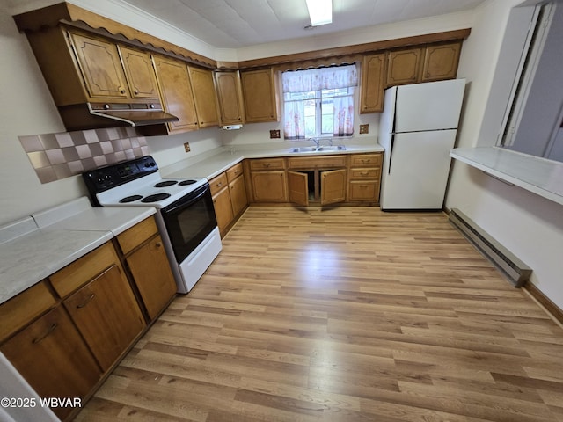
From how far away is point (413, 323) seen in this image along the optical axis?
5.19 feet

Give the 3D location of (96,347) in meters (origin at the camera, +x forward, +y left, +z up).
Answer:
(1.29, 1.06, -0.78)

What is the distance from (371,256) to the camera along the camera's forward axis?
2.33m

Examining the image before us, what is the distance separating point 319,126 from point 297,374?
3.39 m

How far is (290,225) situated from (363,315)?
1634 mm

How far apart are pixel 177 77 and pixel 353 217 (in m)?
2.75

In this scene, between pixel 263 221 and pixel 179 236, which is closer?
pixel 179 236

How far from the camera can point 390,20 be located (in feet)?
9.16

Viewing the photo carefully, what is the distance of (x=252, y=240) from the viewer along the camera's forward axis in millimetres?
2836

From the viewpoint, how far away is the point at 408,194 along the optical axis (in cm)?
309

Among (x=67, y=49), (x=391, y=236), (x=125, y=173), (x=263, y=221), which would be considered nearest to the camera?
(x=67, y=49)

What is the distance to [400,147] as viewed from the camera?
2.87m

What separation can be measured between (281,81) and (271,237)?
8.18 ft

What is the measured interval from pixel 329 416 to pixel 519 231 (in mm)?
2109

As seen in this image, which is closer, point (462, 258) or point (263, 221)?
point (462, 258)

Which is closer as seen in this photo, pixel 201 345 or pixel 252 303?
pixel 201 345

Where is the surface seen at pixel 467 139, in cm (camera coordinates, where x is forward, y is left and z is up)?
(261, -216, 83)

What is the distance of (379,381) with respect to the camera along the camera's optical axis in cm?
127

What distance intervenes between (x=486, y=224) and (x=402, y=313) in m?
1.51

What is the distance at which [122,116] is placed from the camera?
5.59ft

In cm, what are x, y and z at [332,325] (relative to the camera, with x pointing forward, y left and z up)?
(162, -37, -83)

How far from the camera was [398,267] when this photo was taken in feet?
7.03

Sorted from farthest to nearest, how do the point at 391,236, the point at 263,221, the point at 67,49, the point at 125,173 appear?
the point at 263,221, the point at 391,236, the point at 125,173, the point at 67,49
